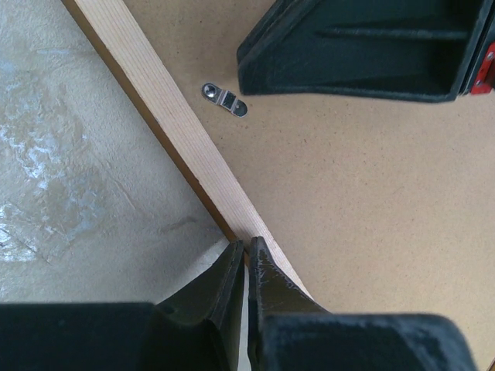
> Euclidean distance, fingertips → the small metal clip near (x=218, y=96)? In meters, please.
about 0.067 meters
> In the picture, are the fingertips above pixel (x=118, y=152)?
no
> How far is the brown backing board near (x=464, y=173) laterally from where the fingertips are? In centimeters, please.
15.4 centimeters right
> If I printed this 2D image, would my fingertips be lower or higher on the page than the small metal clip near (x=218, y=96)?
lower
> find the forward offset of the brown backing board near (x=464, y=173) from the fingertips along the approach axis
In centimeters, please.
about 9.0 centimeters
